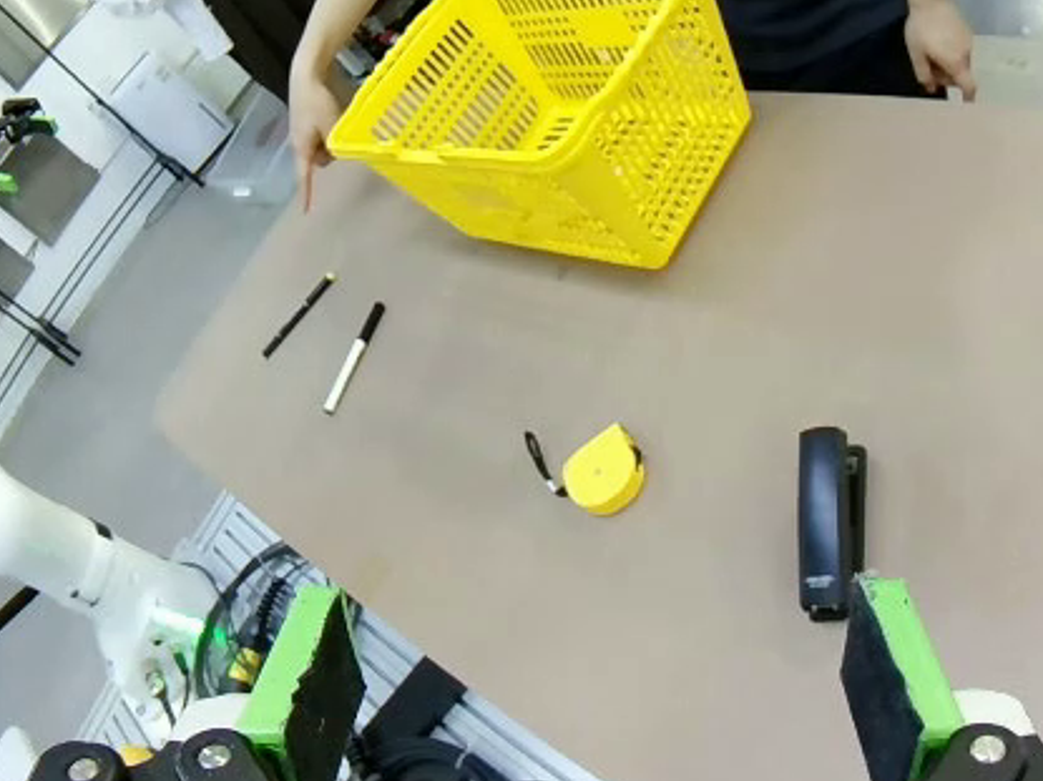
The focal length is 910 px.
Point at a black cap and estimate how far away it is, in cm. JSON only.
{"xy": [375, 320], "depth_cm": 97.7}
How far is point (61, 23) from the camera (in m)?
3.744
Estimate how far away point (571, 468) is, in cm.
69.0
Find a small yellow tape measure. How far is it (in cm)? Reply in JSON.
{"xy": [601, 470], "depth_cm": 67.1}
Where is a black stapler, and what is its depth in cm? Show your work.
Location: (828, 518)
Endpoints: (831, 428), (831, 619)
Size in the image = 619 - 428 = 191 px
Actual size ~ 11.8 cm
Depth = focal length * actual size / size in the image = 910 * 11.8 / 191 = 56.2 cm
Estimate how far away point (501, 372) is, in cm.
82.4
